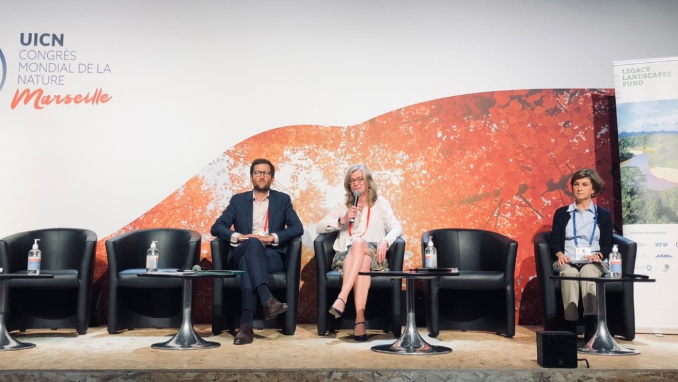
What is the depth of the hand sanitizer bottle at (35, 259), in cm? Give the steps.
Opposite edges: (35, 238), (34, 275)
Physical size ≈ 24.0 cm
Size in pixels = √((35 - 34)² + (275 - 238)²) = 37 px
Focal length ≈ 620 px
Distance from the camera = focal length · physical size / size in pixels = 620 · 24.0 / 37 = 402.2 cm
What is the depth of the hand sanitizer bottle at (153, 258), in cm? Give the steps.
Opposite edges: (153, 240), (151, 271)
Physical size ≈ 19.4 cm
Size in pixels = √((153 - 151)² + (271 - 240)²) = 31 px
Distance from the camera = focal length · physical size / size in pixels = 620 · 19.4 / 31 = 388.0 cm
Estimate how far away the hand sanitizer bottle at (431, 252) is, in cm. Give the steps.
Opposite edges: (430, 236), (430, 268)
Physical size ≈ 19.7 cm
Size in pixels = 268 - 236 = 32 px
Distance from the camera = focal length · physical size / size in pixels = 620 · 19.7 / 32 = 381.7 cm
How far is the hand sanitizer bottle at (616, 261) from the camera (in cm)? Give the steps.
Opposite edges: (615, 244), (616, 278)
Physical size ≈ 20.6 cm
Size in pixels = √((616 - 615)² + (278 - 244)²) = 34 px
Distance from the camera = focal length · physical size / size in pixels = 620 · 20.6 / 34 = 375.6 cm
